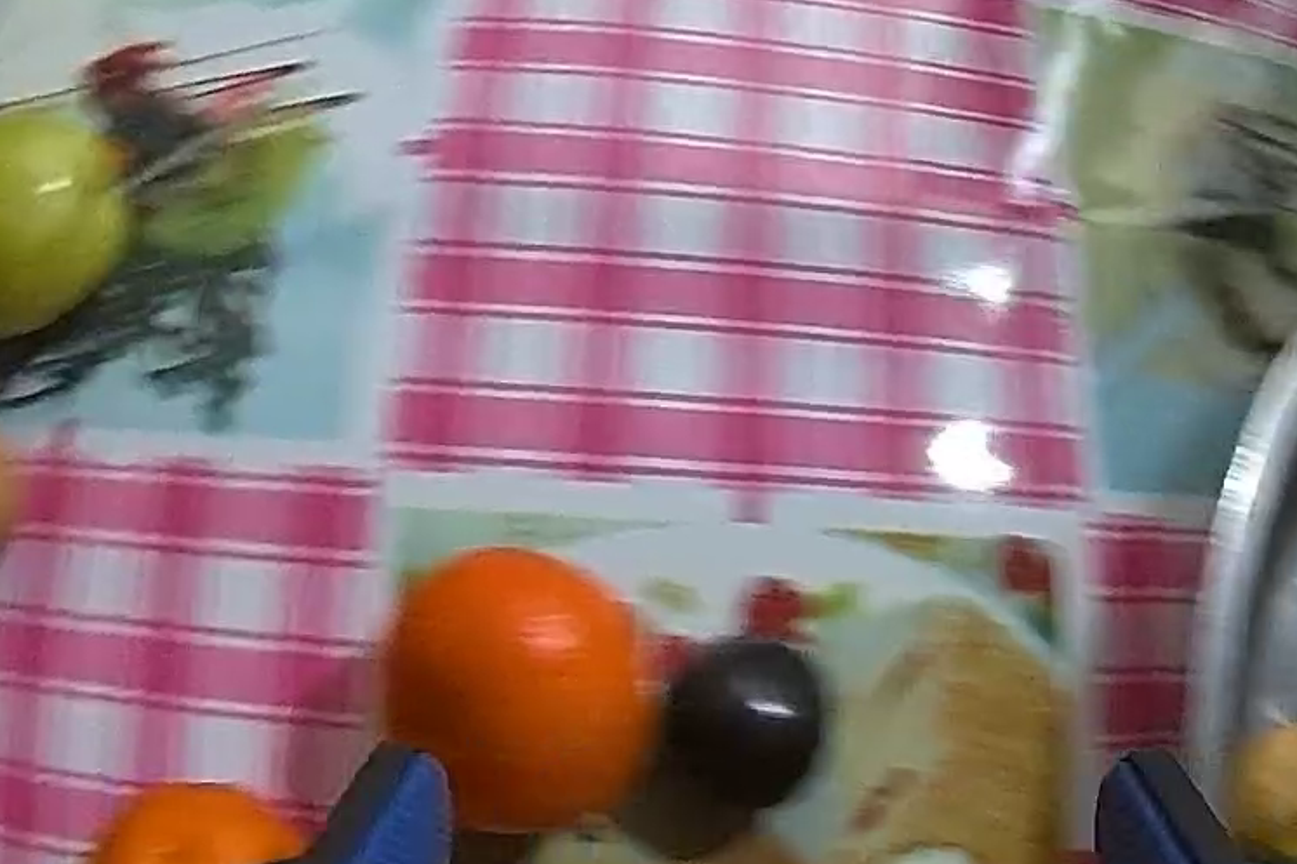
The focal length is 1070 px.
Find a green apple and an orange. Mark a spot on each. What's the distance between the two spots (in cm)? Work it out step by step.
Green apple: pixel (6, 221), depth ≈ 13.7 cm
Orange: pixel (517, 677), depth ≈ 12.9 cm
Difference across the image ≈ 11.3 cm
Depth difference = 13.7 - 12.9 = 0.8 cm
Straight-line distance = √(difference across the image² + depth difference²) = √(11.3² + 0.8²) = 11.3 cm
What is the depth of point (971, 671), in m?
0.174
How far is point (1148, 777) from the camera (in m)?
0.102
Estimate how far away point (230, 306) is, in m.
0.170
